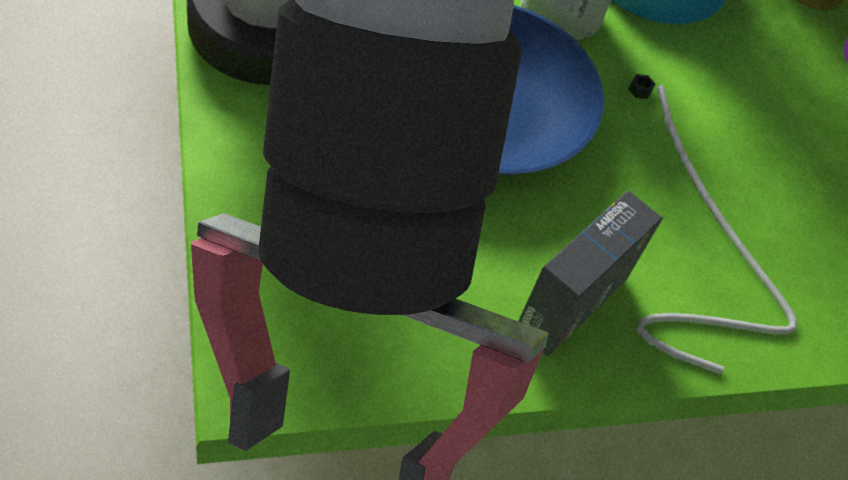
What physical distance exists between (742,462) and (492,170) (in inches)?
44.34

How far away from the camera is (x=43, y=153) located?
4.735ft

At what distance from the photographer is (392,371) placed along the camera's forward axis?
0.635 m

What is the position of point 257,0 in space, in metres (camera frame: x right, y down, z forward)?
(-0.108, -0.156, 0.705)

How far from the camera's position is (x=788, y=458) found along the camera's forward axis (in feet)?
4.468

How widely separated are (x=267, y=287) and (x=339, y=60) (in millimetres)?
369

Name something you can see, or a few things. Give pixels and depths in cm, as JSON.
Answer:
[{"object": "nut", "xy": [644, 83], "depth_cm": 79.5}]

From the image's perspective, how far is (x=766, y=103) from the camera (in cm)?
80.7

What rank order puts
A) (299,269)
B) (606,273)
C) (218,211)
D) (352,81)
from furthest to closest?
(218,211) > (606,273) > (299,269) > (352,81)

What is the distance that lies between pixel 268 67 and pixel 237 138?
0.173 feet

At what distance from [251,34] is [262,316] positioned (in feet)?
1.197

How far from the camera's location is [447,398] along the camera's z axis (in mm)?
631

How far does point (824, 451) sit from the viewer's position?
54.15 inches

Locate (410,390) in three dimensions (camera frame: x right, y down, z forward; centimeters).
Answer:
(-0.8, 8.8, 63.0)

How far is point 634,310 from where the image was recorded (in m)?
0.686

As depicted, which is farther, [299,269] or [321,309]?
[321,309]

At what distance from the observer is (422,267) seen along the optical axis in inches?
12.79

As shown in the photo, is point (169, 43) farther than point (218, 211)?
Yes
